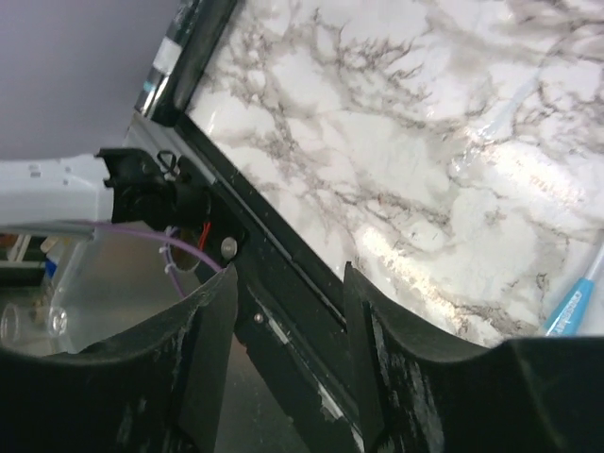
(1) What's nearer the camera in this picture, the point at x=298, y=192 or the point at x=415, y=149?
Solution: The point at x=415, y=149
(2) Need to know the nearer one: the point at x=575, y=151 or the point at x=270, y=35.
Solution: The point at x=575, y=151
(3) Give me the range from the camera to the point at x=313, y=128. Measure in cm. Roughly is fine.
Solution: 43 cm
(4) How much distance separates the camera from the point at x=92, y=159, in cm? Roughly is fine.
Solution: 41 cm
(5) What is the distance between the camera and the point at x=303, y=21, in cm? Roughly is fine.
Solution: 46 cm
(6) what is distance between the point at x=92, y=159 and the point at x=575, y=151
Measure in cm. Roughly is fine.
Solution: 46 cm
